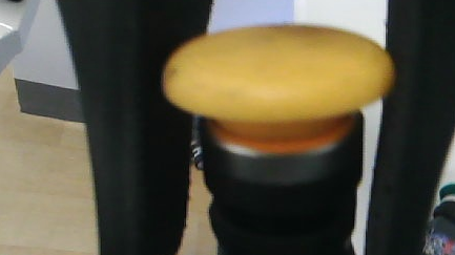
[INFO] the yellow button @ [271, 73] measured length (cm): 3.9
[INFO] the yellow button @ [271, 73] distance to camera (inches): 3.2
